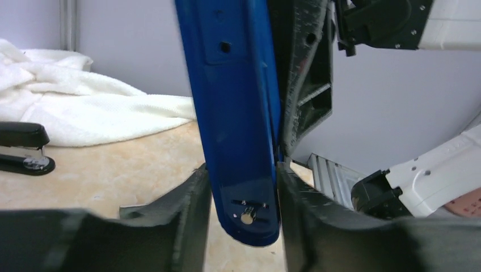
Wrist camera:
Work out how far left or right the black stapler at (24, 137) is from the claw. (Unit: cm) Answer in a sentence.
Lining my fingers up with the black stapler at (24, 137) takes a sideways move of 28.5 cm left.
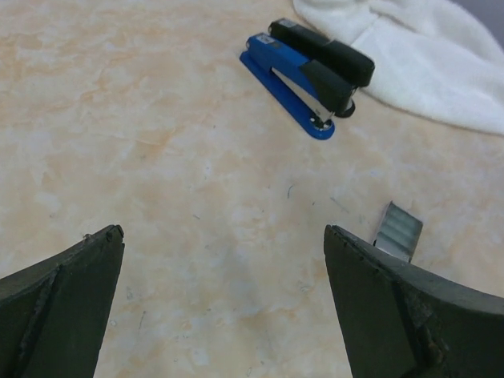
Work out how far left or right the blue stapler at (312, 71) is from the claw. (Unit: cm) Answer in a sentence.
Lining my fingers up with the blue stapler at (312, 71) takes a sideways move of 9.6 cm right.
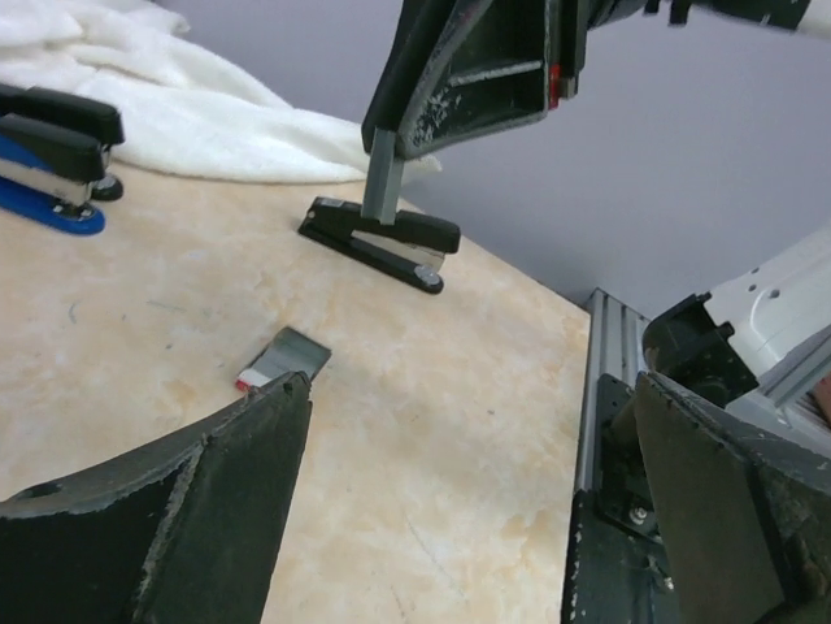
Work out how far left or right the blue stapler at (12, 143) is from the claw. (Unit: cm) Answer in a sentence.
Lining my fingers up with the blue stapler at (12, 143) takes a sideways move of 30.0 cm left.
